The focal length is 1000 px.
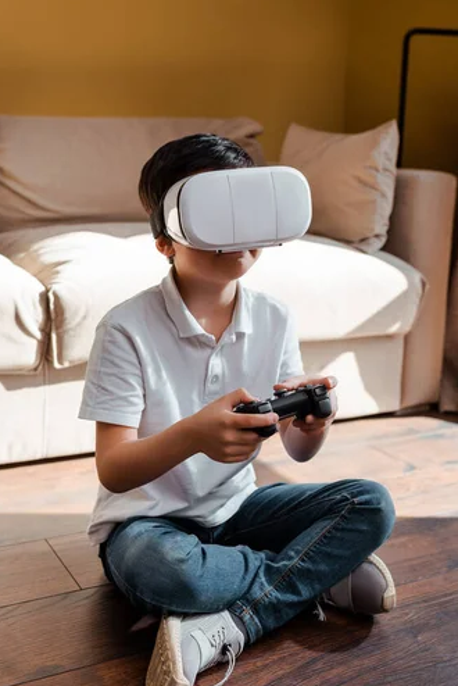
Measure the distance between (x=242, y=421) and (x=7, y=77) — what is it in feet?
7.25

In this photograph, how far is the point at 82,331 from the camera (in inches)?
83.6

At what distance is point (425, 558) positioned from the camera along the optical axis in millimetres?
1787

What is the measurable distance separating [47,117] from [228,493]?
5.63 feet

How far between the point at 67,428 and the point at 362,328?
788 mm

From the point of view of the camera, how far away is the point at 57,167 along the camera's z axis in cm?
276

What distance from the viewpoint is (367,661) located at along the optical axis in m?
1.43

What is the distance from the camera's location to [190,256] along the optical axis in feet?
4.55

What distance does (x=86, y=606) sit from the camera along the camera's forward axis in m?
1.59

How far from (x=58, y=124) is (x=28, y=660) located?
1.80m

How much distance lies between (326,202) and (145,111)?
0.91 meters

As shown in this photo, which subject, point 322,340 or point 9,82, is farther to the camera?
point 9,82

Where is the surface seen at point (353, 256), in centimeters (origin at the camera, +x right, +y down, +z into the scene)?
(32, -22, 254)

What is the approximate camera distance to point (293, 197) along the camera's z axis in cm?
118

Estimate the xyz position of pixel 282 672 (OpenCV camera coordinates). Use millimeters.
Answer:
(74, 458, 1398)

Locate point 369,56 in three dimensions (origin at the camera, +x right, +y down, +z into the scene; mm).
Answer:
(509, -1036, 3582)

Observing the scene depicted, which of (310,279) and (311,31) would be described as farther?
(311,31)

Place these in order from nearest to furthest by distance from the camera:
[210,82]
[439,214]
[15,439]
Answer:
[15,439] < [439,214] < [210,82]

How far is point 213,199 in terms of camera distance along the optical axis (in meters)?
1.15

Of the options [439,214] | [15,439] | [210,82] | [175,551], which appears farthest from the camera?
[210,82]

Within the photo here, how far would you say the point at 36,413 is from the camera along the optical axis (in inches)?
85.8

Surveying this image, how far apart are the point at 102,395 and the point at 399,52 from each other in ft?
7.88

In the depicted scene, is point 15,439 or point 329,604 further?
point 15,439
